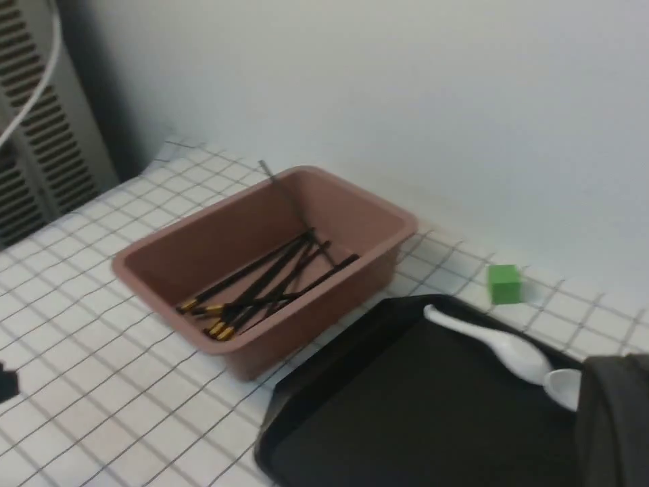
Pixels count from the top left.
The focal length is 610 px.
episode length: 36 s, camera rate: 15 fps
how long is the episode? 36 seconds
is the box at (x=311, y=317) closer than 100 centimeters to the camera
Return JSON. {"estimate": true}
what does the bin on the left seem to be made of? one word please plastic
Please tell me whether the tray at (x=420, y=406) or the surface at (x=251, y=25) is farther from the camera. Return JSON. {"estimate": "surface at (x=251, y=25)"}
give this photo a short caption a bin and a black tray on a grid-patterned table
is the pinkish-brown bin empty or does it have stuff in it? it has several thin dark sticks in it.
